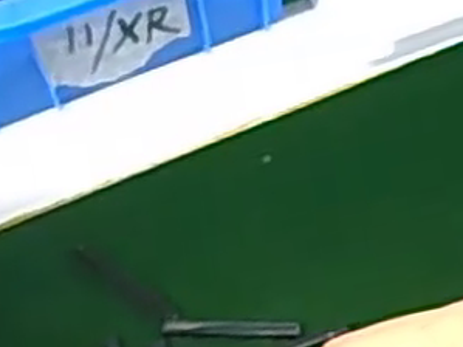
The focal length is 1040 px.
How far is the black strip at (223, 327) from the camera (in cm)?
32.9
